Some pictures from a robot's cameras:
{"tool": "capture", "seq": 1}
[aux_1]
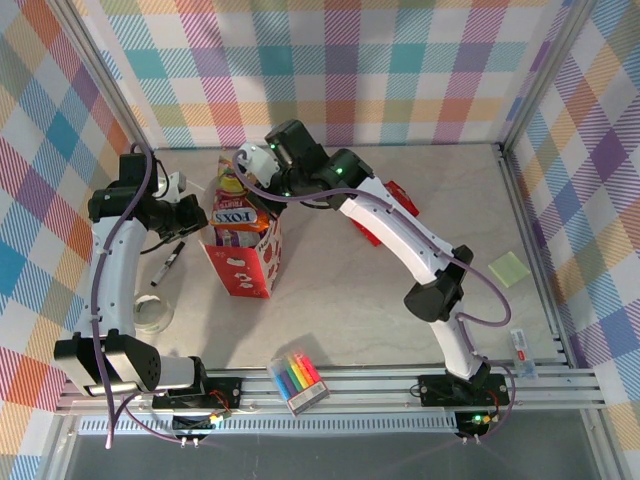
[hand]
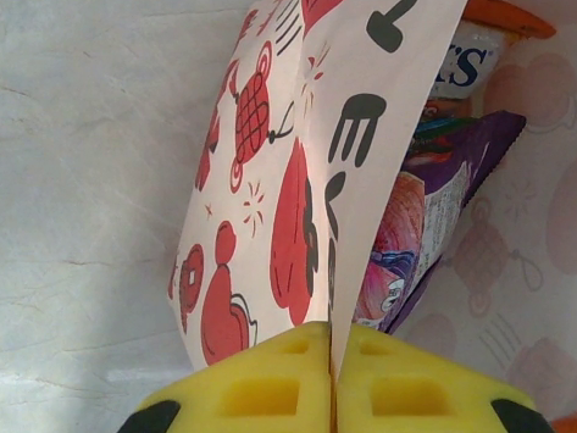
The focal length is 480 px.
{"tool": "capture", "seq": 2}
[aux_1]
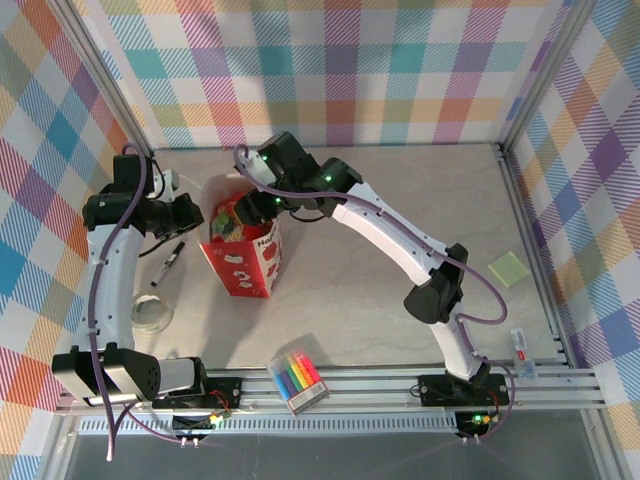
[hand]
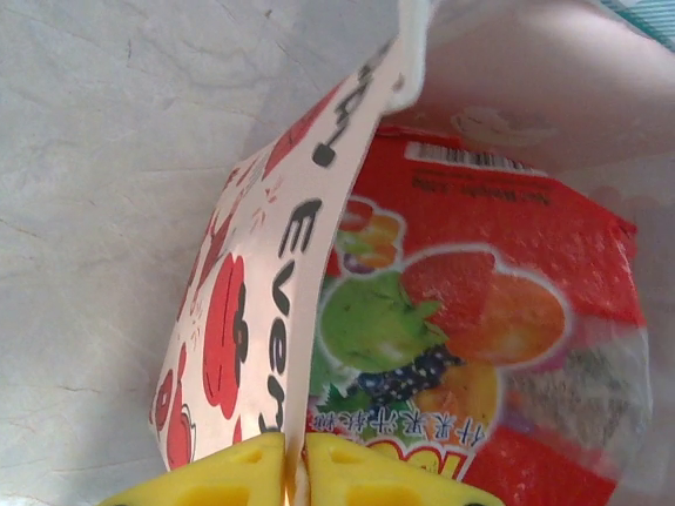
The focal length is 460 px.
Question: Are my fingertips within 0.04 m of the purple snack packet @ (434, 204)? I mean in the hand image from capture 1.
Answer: no

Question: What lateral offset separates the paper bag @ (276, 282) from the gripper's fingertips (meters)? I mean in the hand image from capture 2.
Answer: 0.004 m left, approximately.

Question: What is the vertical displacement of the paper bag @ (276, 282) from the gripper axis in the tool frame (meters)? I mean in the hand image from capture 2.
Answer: Go 0.027 m up.

